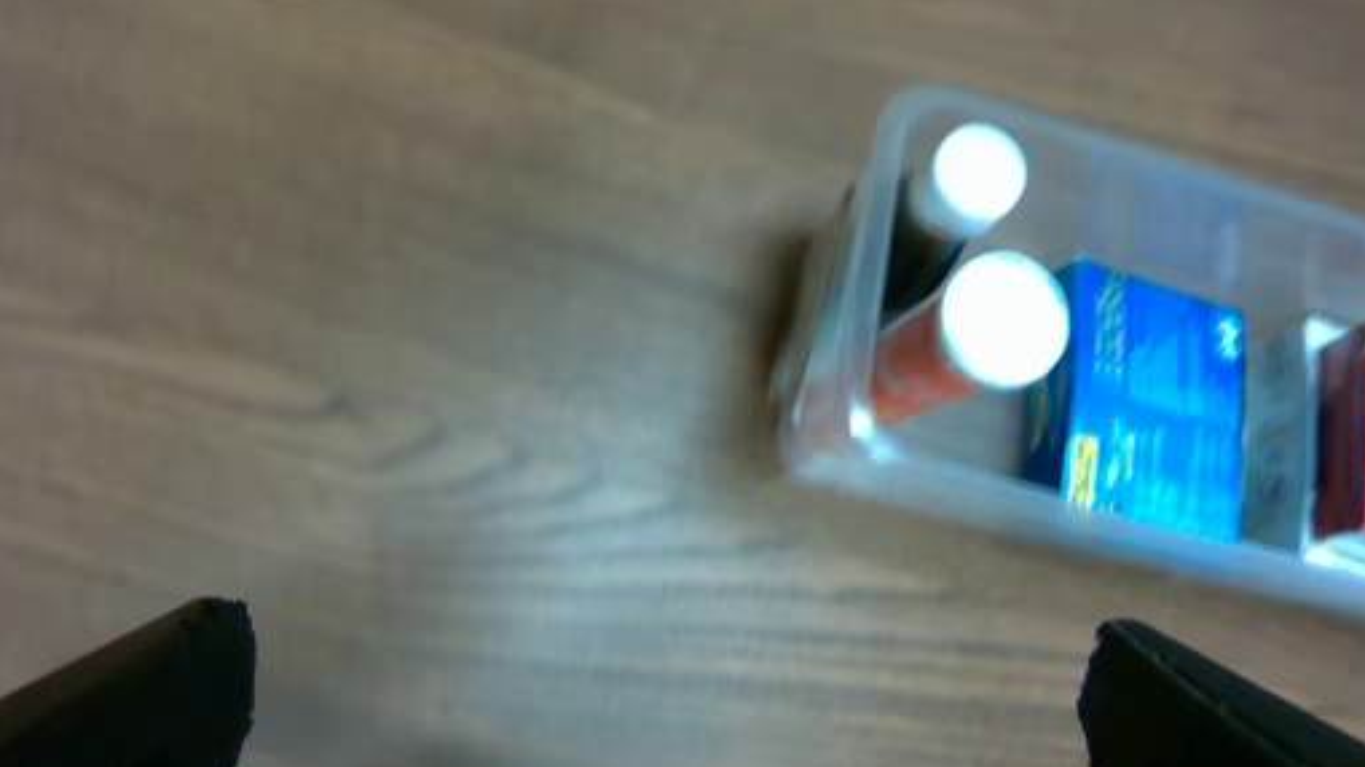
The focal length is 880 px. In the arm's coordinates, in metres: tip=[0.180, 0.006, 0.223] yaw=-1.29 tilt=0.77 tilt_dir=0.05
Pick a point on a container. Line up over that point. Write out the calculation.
Container: pixel (1135, 207)
Where the gripper would land: (522, 612)
Error right in the image: about 0.212 m
Error up in the image: about 0.147 m
Image right, in the arm's axes = (cos(yaw), sin(yaw)) = (cos(-1.29), sin(-1.29)) = (0.277, -0.961)
Image up, in the arm's axes = (-sin(yaw), cos(yaw)) = (0.961, 0.277)
Move = error right * image right + error up * image up = 0.212 * (0.277, -0.961) + 0.147 * (0.961, 0.277) = (0.200, -0.163) m
New position = tip + move = (0.180, 0.006) + (0.200, -0.163) = (0.380, -0.157) m
Distance to move = sqrt(0.200^2 + (-0.163)^2) = 0.258 m
Lined up before the move (within 0.02 m)? 0.258 >= 0.02, so no
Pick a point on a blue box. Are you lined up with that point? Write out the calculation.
Blue box: pixel (1135, 406)
Where the gripper would land: (522, 612)
Error right in the image: about 0.236 m
Error up in the image: about 0.082 m
Image right, in the arm's axes = (cos(yaw), sin(yaw)) = (cos(-1.29), sin(-1.29)) = (0.277, -0.961)
Image up, in the arm's axes = (-sin(yaw), cos(yaw)) = (0.961, 0.277)
Move = error right * image right + error up * image up = 0.236 * (0.277, -0.961) + 0.082 * (0.961, 0.277) = (0.144, -0.204) m
New position = tip + move = (0.180, 0.006) + (0.144, -0.204) = (0.324, -0.198) m
Distance to move = sqrt(0.144^2 + (-0.204)^2) = 0.250 m
Lined up (within 0.02 m)? 0.250 >= 0.02, so no
